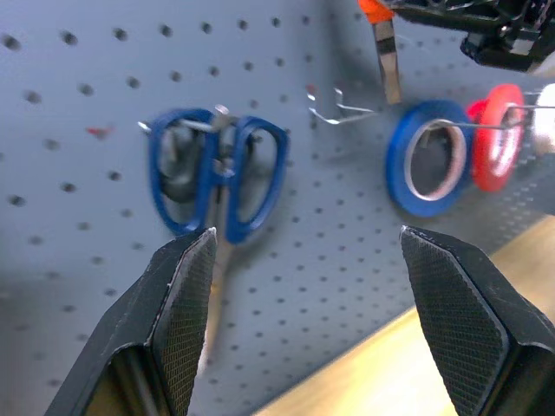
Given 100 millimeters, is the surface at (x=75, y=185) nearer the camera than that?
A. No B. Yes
A
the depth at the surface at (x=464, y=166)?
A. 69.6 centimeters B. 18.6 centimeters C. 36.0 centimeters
C
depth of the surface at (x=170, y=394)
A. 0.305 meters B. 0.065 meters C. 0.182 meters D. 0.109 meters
B
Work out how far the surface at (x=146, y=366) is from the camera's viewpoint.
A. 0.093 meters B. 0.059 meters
B
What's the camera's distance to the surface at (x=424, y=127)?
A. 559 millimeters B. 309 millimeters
B
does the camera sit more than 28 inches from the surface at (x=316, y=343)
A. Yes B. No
B
